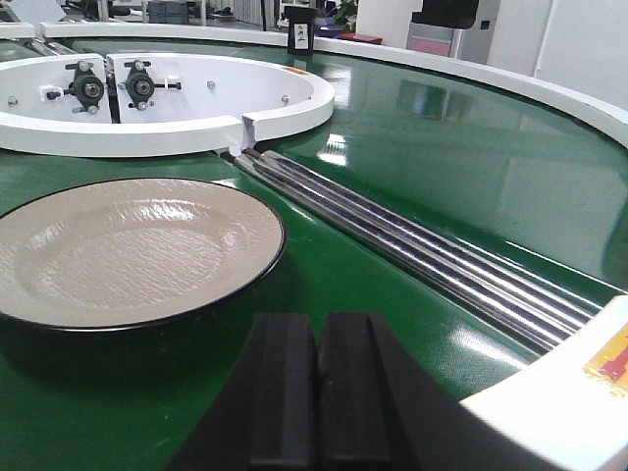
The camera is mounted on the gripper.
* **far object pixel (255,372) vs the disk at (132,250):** the disk at (132,250)
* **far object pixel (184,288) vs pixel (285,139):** pixel (285,139)
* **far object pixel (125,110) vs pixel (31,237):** pixel (125,110)
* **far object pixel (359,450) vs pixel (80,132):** pixel (80,132)
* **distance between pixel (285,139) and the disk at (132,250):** 15.9 in
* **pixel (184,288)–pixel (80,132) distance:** 13.5 in
